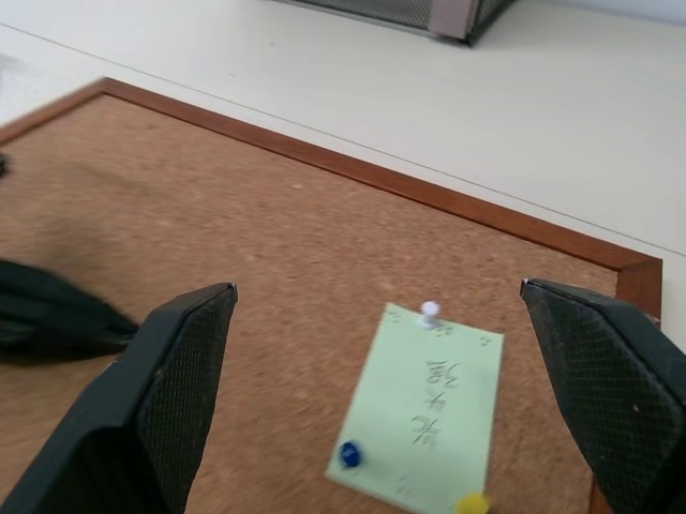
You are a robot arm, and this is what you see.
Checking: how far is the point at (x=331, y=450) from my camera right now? 145mm from the camera.
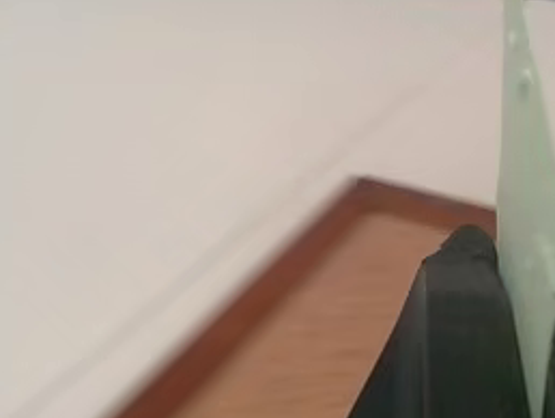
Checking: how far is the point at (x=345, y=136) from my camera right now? 407mm from the camera.
